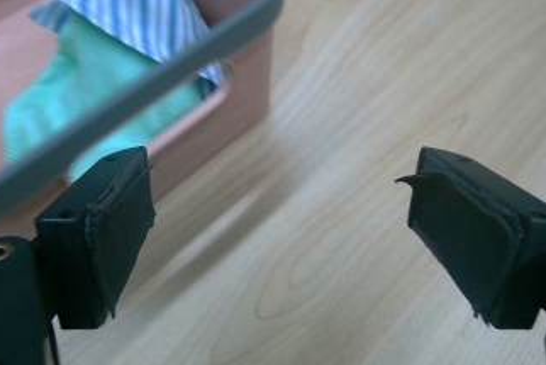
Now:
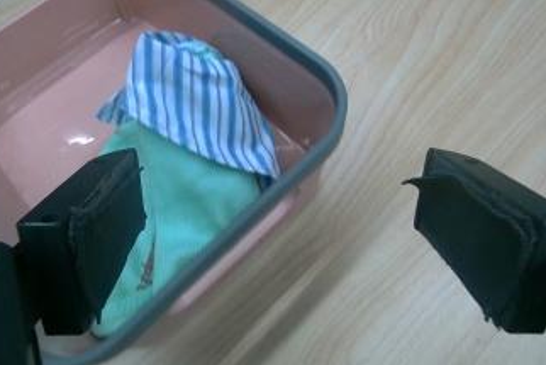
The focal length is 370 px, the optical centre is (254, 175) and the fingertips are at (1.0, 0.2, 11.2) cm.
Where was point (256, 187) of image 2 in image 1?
[197, 93]
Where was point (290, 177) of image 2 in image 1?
[215, 38]
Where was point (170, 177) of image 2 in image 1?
[104, 78]
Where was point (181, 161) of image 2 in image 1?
[116, 61]
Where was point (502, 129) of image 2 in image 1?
[462, 61]
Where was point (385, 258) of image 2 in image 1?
[336, 178]
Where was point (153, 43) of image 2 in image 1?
out of view
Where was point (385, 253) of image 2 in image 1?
[336, 173]
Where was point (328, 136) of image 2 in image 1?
out of view
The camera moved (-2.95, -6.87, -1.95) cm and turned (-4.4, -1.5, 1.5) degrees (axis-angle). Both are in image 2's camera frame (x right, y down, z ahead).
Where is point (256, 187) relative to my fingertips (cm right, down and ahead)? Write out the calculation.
Same point in image 1: (197, 93)
Lens distortion: small
Without the rotation = (197, 93) rotated by (4.4, 1.5, -1.5) degrees = (203, 64)
Disparity in y = 64 - 187 = -123 px
Pixels from centre = 64 - 175 = -111 px
Depth = (focal length * move down - pixels from centre * move ahead) / disparity = (370 * (-6.87) - (-111) * (-1.95)) / (-123) = (-2541.9 - 216.45) / (-123) = -2758.35 / (-123) = 22.4 cm
Right of the camera = (x - centre x) * depth / focal length = (256 - 254) * 22.4 / 370 = 0.1 cm
Down from the camera = (y - centre y) * depth / focal length = (187 - 175) * 22.4 / 370 = 0.7 cm
Offset = (right, down, depth) - fingertips = (0.1, 0.7, 22.4) - (1.0, 0.2, 11.2) = (-0.9, 0.5, 11.2) cm
Between the fingers? no
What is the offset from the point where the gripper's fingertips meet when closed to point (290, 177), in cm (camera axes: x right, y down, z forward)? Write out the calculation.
Same point in image 1: (215, 38)
Lens distortion: small
Without the rotation = (215, 38) rotated by (4.4, 1.5, -1.5) degrees = (220, 6)
Disparity in y = 6 - 177 = -171 px
Pixels from centre = 6 - 175 = -169 px
Depth = (focal length * move down - pixels from centre * move ahead) / disparity = (370 * (-6.87) - (-169) * (-1.95)) / (-171) = (-2541.9 - 329.55) / (-171) = -2871.45 / (-171) = 16.8 cm
Right of the camera = (x - centre x) * depth / focal length = (290 - 254) * 16.8 / 370 = 1.6 cm
Down from the camera = (y - centre y) * depth / focal length = (177 - 175) * 16.8 / 370 = 0.1 cm
Offset = (right, down, depth) - fingertips = (1.6, 0.1, 16.8) - (1.0, 0.2, 11.2) = (0.6, -0.1, 5.6) cm
Between the fingers? no
